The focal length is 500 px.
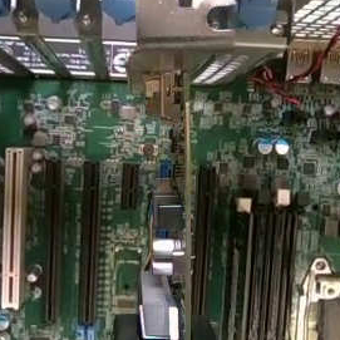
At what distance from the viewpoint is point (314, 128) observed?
277 mm

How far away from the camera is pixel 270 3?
0.148 metres

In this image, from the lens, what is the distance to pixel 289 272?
27.7 cm

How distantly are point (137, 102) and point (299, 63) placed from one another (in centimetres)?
8.6

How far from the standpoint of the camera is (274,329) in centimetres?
28.0

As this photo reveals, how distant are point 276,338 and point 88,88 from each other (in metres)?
0.173

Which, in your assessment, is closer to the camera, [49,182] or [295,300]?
[49,182]

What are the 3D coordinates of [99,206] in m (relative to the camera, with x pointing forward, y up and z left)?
(0.265, -0.020, 0.038)

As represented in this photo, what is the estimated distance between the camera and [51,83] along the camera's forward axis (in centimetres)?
26.3

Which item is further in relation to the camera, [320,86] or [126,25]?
[320,86]

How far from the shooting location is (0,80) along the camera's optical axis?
26.0cm

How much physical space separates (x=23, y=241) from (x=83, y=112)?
7.7cm

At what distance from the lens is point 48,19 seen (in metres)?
0.156

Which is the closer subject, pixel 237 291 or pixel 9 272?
pixel 9 272

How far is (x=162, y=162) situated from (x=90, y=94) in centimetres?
5.3

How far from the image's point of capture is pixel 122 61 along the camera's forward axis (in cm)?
20.6

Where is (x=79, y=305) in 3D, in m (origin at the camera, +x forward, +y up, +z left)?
(0.265, -0.074, 0.050)
